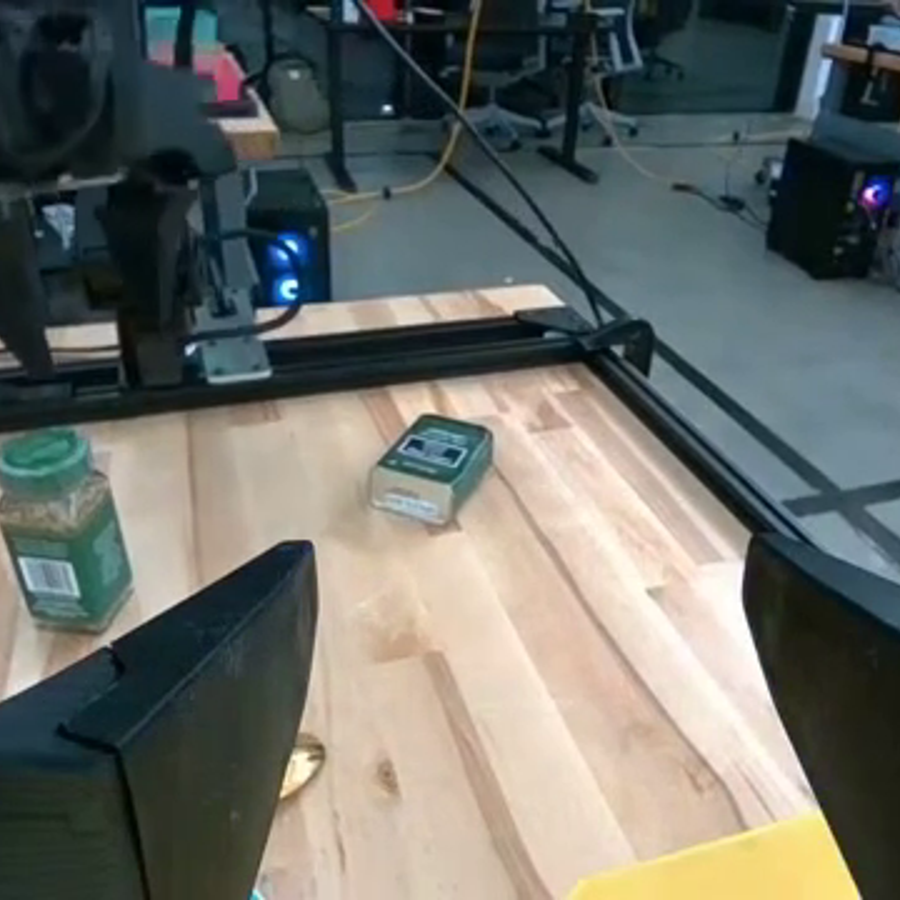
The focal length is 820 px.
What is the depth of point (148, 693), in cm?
6.6
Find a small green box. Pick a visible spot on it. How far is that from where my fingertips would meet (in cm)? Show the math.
Where the fingertips would meet: at (553, 585), depth ≈ 10.9 cm
Small green box: at (431, 471), depth ≈ 53.4 cm
Ahead = object depth − fingertip depth = 53.4 − 10.9 = 42.5 cm
Right of the fingertips ≈ -3.8 cm
Down from the fingertips ≈ -0.2 cm
Straight-line distance = √(ahead² + right² + down²) = √(42.5² + (-3.8)² + (-0.2)²) = 42.7 cm
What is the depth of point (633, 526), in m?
0.54
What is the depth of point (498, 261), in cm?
344.6
